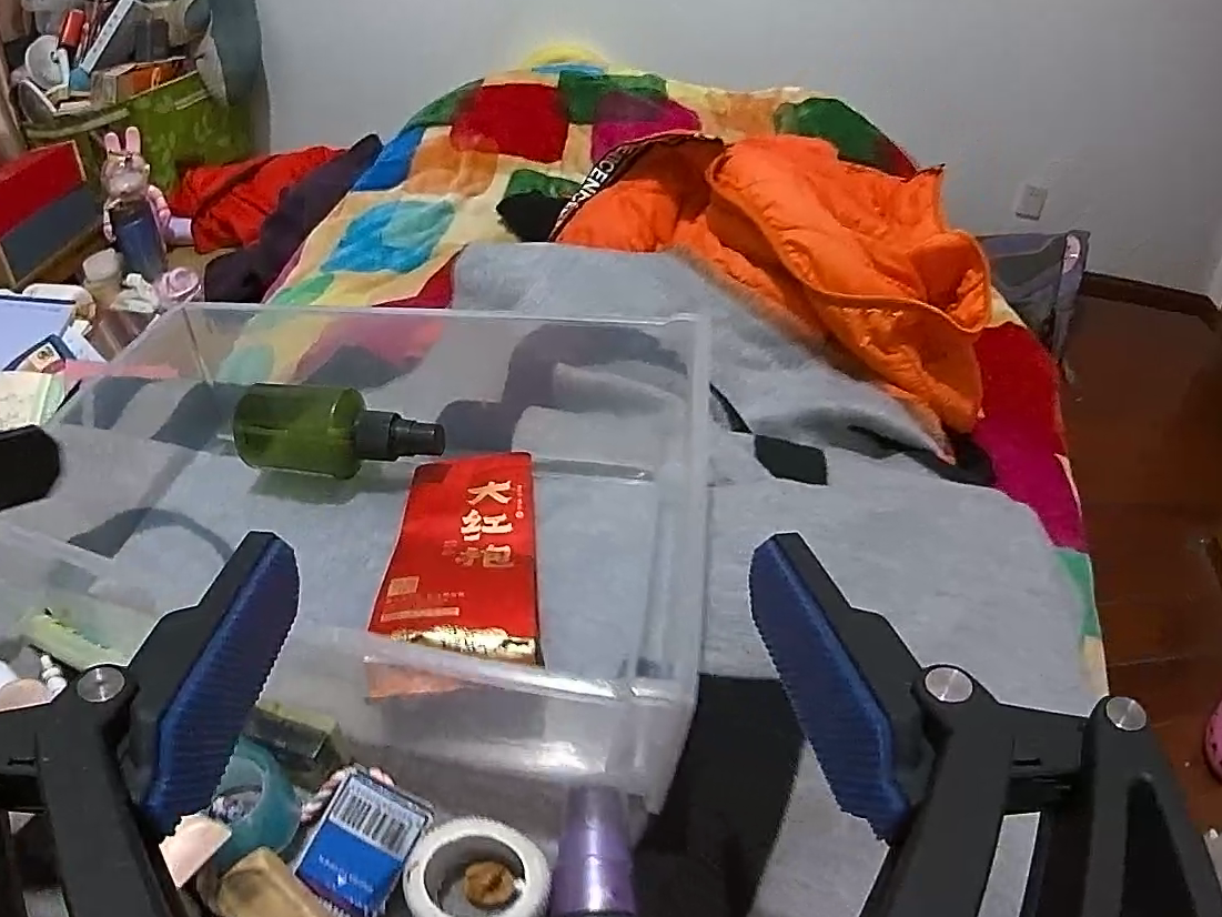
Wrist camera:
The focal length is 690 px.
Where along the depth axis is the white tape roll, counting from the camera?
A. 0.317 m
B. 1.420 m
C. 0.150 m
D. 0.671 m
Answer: C. 0.150 m
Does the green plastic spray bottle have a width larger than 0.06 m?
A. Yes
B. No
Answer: B. No
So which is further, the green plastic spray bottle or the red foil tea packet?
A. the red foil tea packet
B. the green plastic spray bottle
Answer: B. the green plastic spray bottle
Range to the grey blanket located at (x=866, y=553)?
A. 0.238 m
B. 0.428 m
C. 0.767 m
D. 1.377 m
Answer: A. 0.238 m
